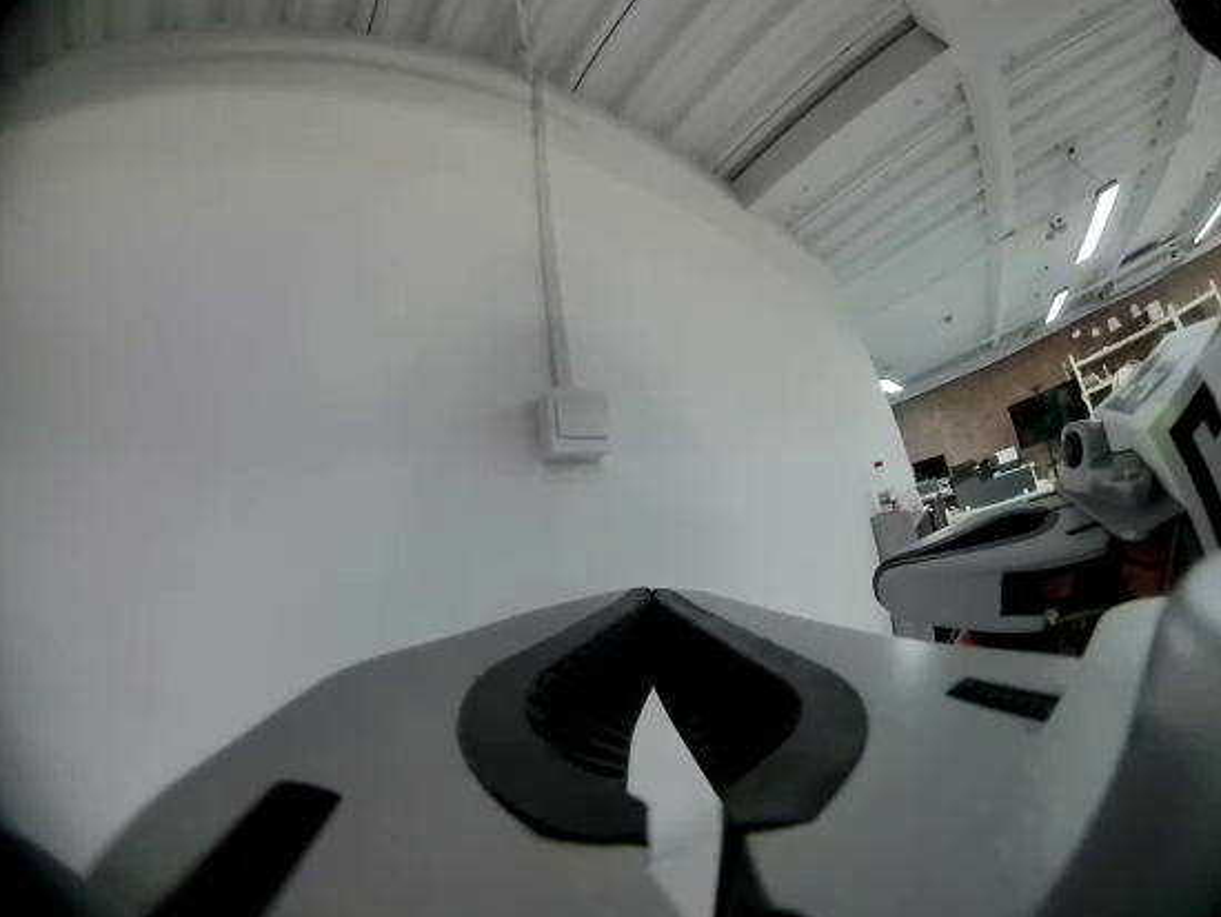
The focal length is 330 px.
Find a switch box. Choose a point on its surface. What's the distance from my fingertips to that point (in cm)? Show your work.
Where the fingertips would meet: pixel (676, 579), depth ≈ 11.0 cm
Switch box: pixel (571, 416), depth ≈ 38.3 cm
Ahead = object depth - fingertip depth = 38.3 - 11.0 = 27.3 cm
Right of the fingertips ≈ -10.4 cm
Down from the fingertips ≈ -6.5 cm
Total distance = √(ahead² + right² + down²) = √(27.3² + (-10.4)² + (-6.5)²) = 29.9 cm
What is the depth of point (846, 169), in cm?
129.9
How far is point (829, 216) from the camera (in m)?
1.595
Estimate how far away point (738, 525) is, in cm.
55.4
